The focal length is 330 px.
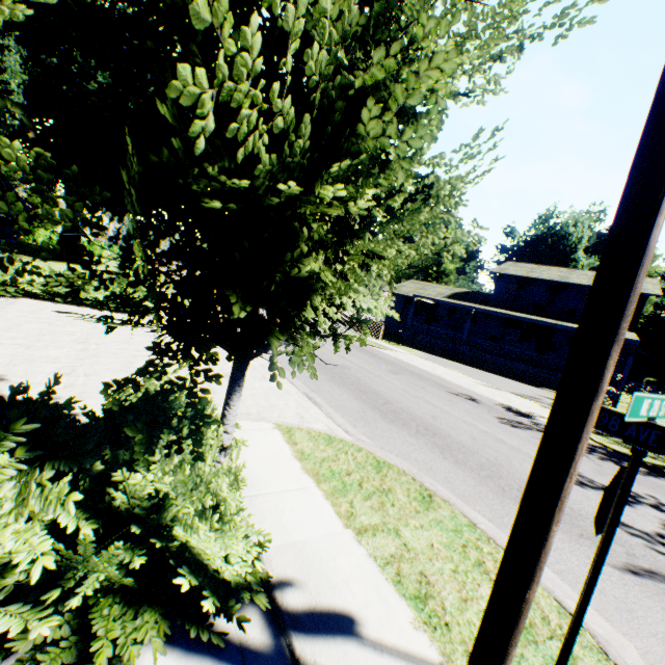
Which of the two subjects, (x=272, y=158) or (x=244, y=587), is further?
(x=244, y=587)

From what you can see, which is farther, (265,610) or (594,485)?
(594,485)

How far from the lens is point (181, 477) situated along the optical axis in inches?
98.6

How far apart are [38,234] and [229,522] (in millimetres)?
55813

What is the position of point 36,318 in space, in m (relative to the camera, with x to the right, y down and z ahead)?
(-8.61, -0.41, 9.69)

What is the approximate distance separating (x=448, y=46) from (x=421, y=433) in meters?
7.22

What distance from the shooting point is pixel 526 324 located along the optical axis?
93.2 ft

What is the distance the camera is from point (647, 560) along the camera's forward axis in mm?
4922

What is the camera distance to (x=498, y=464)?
7188 mm

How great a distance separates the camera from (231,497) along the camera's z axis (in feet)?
9.34

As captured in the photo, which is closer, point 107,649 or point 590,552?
point 107,649

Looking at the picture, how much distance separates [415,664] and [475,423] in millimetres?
8156

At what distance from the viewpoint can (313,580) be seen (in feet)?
10.2

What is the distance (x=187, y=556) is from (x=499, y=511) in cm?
481

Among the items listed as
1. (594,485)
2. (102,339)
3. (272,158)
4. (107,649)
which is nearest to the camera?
(272,158)

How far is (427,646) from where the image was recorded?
2740 mm

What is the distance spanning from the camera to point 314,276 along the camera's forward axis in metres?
2.53

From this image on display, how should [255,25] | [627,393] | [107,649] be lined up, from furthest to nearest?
[627,393], [107,649], [255,25]

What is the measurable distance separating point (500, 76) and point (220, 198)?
2328 mm

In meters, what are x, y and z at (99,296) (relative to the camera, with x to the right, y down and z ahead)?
(-8.96, -1.38, 12.77)

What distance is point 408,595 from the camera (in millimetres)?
3189

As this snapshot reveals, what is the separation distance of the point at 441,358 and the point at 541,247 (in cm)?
5326

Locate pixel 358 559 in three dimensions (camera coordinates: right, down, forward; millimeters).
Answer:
(278, 2381, 3486)
